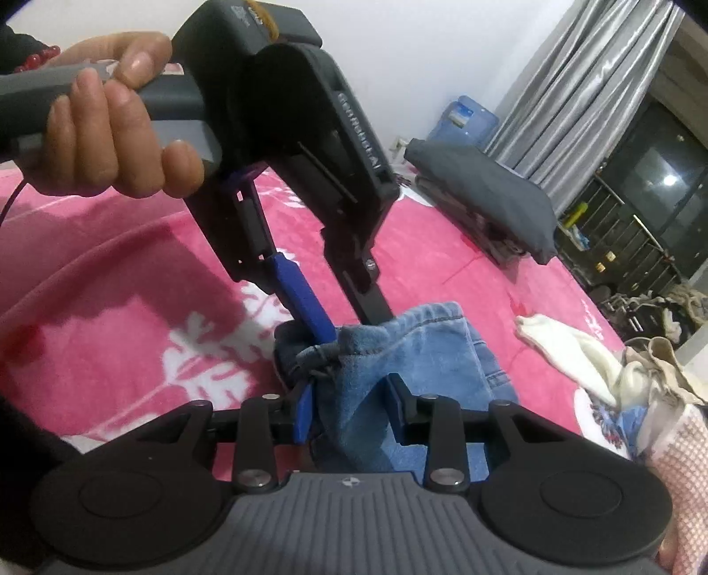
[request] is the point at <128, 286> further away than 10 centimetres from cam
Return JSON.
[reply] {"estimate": true}
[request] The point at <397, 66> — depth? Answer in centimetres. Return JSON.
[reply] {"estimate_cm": 111.3}
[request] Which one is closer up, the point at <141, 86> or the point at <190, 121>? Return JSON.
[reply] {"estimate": "point at <141, 86>"}
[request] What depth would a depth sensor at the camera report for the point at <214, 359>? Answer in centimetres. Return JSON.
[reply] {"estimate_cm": 18.2}
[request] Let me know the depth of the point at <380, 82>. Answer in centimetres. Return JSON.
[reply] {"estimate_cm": 115.1}
